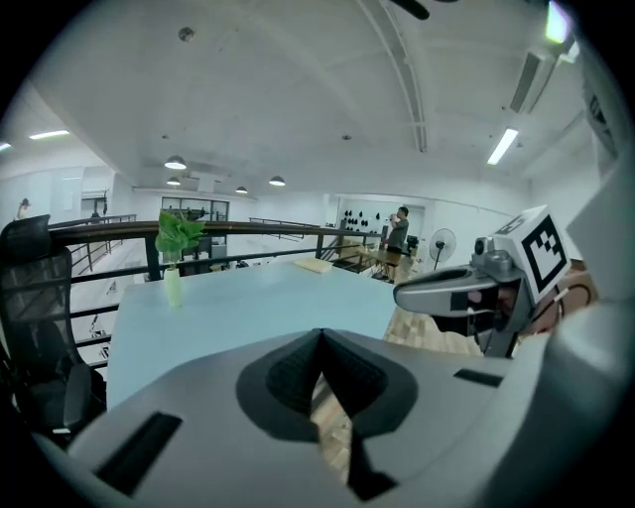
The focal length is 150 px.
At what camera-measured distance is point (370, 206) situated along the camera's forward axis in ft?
19.236

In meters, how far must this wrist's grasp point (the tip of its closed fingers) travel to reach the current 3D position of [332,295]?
0.563

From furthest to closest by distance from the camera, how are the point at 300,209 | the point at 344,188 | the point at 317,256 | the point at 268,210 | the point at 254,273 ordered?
the point at 268,210
the point at 300,209
the point at 344,188
the point at 317,256
the point at 254,273

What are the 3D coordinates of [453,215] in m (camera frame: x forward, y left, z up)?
(2.840, -3.292, 0.932)

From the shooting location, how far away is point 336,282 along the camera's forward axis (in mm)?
814

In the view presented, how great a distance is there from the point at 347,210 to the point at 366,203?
34.81 inches

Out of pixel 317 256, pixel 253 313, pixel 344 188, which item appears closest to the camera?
pixel 253 313

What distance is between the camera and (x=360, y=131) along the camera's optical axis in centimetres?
296.2

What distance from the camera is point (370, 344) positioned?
77 millimetres

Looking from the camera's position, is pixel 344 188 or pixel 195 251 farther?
pixel 195 251

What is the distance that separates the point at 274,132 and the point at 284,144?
2.003ft

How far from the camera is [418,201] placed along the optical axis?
14.840ft

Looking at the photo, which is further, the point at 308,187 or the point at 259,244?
the point at 259,244

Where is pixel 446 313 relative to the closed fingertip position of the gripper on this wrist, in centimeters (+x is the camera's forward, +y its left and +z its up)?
(0.2, -11.5, -0.3)

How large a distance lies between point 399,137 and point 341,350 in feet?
14.801

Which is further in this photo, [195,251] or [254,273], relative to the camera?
[195,251]

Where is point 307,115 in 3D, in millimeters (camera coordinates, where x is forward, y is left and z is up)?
(2548, 246, 3010)

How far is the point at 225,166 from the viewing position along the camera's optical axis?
483.3 cm

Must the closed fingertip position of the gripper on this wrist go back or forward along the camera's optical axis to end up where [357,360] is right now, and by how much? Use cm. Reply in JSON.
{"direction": "back", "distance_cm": 4.1}

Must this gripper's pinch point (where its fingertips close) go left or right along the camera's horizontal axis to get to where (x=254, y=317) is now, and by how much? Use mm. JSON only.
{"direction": "left", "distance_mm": 207}

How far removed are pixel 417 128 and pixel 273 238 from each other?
5.976 metres

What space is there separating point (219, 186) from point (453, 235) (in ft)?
26.662

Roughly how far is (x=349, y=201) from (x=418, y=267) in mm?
3988

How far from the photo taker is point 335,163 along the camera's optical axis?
4.162 meters

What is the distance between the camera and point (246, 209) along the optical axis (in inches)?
266.53

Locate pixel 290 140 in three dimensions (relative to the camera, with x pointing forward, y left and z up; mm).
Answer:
(3539, 786, 3172)

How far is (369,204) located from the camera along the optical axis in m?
5.867
